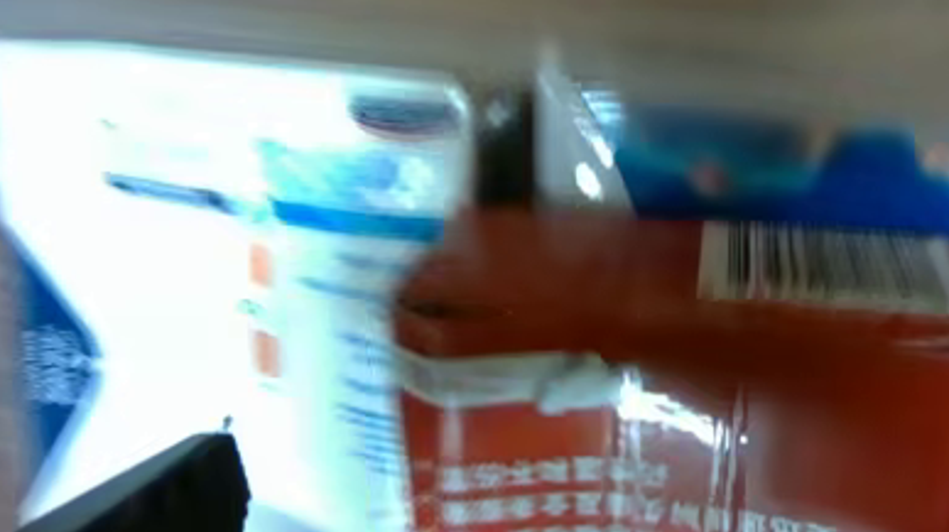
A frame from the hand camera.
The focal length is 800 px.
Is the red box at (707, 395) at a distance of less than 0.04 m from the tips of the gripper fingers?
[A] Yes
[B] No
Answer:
A
